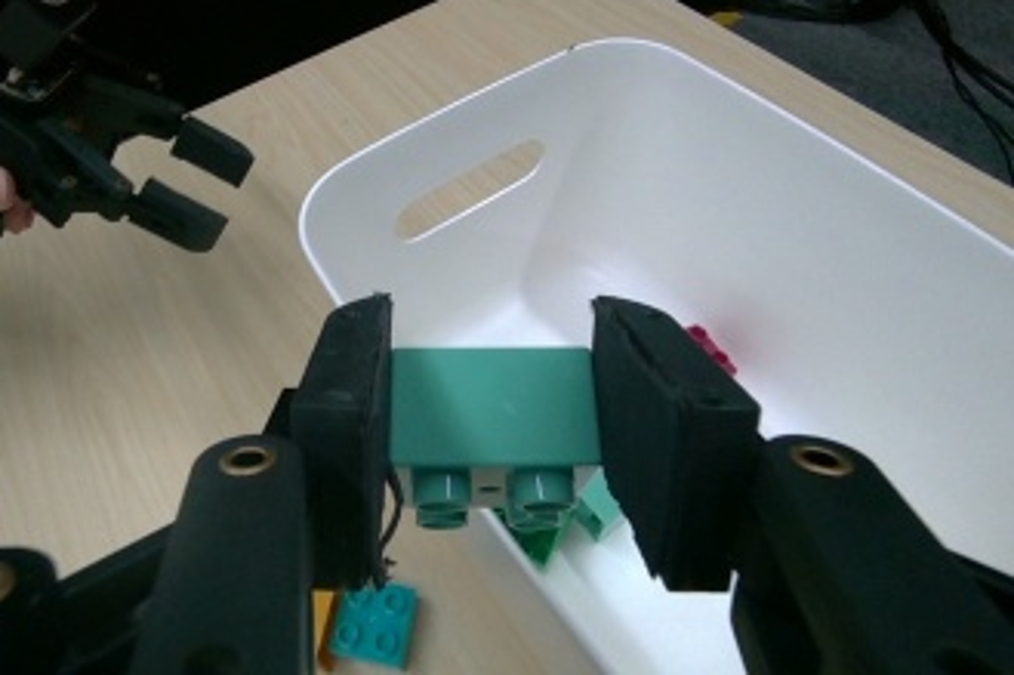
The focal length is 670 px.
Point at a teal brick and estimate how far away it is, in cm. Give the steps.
Position in the image: (380, 621)
Edges: (338, 614), (411, 629)
Apparent span = √((411 - 338)² + (629 - 614)²) = 75 px
Real span ≈ 3.1 cm
Distance from the camera = focal length × real span / apparent span = 670 × 3.1 / 75 = 27.7 cm
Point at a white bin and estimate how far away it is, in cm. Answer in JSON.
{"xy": [768, 198], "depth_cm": 27.7}
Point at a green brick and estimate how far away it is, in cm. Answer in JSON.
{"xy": [488, 417], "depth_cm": 9.7}
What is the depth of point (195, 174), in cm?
48.2
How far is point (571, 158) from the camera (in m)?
0.332
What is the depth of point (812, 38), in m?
1.534
